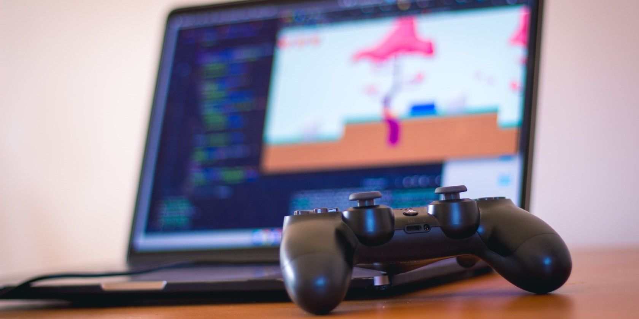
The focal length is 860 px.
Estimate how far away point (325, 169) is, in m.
0.703
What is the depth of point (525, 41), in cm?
66.9
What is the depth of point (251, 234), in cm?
71.2
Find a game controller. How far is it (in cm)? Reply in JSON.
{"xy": [415, 242], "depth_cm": 48.1}
